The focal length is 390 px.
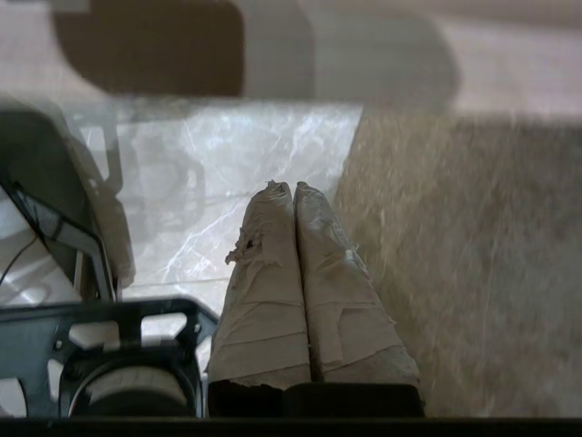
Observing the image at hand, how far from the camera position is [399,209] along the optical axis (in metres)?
0.580

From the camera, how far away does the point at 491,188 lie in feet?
1.386

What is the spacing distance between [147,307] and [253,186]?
1.481ft

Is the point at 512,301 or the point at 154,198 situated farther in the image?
the point at 154,198

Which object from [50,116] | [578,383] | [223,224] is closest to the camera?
[578,383]

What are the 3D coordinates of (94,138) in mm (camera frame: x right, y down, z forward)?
(-290, -118, 550)

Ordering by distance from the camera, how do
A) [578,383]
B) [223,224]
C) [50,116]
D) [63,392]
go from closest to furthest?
[63,392] → [578,383] → [50,116] → [223,224]

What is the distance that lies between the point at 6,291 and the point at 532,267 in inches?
20.24

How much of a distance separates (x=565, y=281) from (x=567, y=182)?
8.4cm

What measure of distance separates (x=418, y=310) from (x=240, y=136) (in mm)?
373

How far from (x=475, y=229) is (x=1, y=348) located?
0.452 meters

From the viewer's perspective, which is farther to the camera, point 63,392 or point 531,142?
point 531,142

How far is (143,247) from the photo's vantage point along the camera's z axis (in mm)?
718

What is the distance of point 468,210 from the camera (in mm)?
455

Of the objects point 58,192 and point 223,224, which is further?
point 223,224

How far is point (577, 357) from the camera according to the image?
344 mm

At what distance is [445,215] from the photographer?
1.613ft

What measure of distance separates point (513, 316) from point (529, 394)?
74 mm

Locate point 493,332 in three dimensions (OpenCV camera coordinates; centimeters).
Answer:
(21.2, 12.0, 42.6)

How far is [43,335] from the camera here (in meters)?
0.254

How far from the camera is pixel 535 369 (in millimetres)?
382

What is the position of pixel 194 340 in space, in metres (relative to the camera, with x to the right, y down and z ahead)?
(-0.073, 0.092, 0.289)

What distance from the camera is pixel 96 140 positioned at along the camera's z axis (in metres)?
0.552
